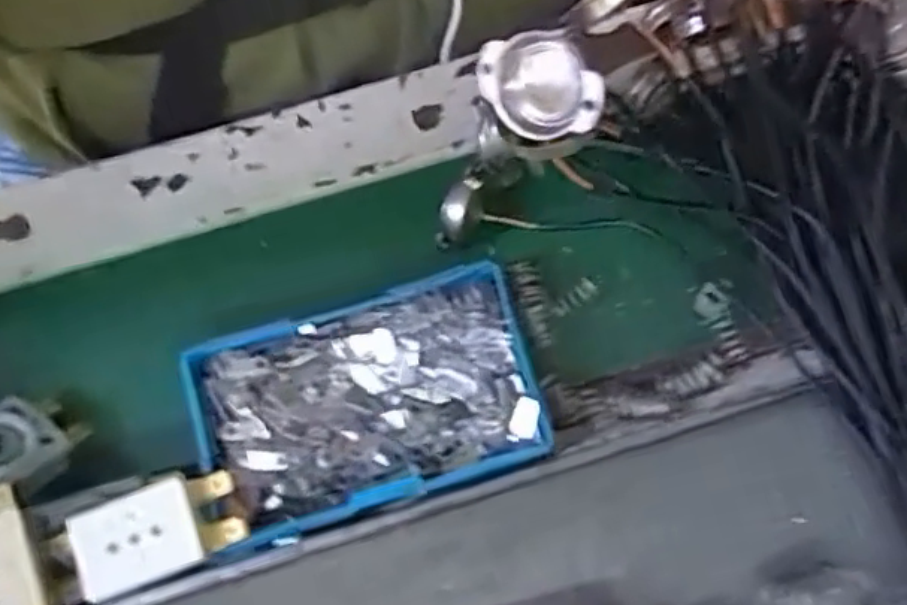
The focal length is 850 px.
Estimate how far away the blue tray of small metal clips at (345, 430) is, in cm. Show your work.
Edge pixels: (203, 459), (532, 361)
Real span ≈ 12.0 cm
Span in the image = √((532 - 203)² + (459 - 361)²) = 343 px
Depth = focal length · real span / span in the image = 850 · 12.0 / 343 = 29.7 cm
